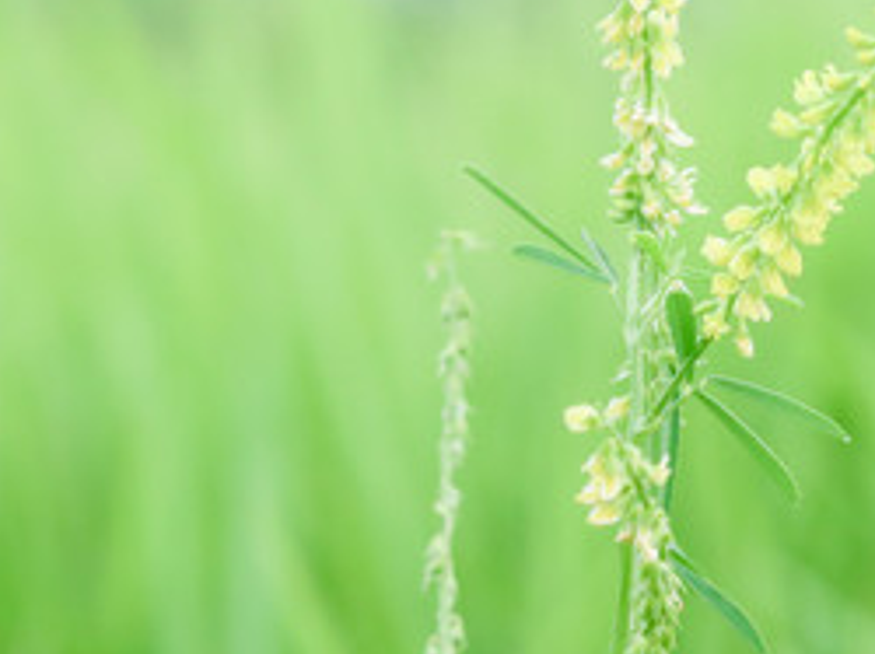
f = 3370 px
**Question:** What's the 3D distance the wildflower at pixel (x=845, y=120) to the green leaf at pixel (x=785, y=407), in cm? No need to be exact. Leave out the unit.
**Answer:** 4

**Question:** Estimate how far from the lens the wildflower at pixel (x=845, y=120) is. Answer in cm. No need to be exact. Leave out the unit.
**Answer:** 35

